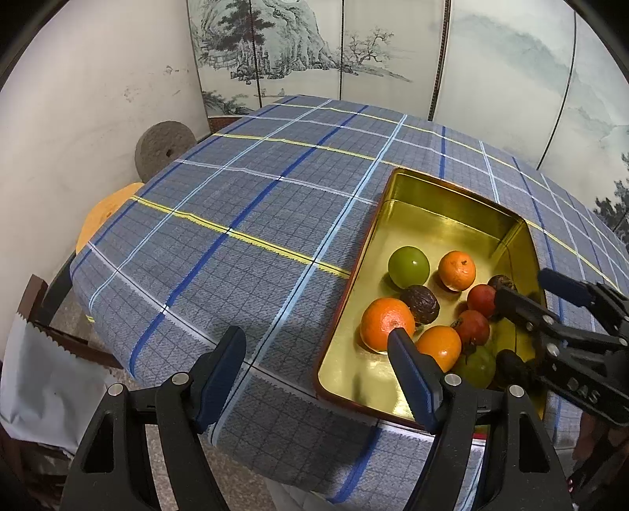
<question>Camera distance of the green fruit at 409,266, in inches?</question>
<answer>7.2 in</answer>
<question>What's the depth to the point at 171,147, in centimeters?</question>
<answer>119.8 cm</answer>
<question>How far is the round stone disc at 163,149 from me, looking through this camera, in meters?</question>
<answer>1.152 m</answer>
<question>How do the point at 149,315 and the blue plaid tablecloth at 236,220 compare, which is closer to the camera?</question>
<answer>the point at 149,315</answer>
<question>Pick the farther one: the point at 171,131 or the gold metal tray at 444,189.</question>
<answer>the point at 171,131</answer>
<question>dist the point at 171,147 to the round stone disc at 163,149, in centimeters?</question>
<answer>6.5 cm</answer>
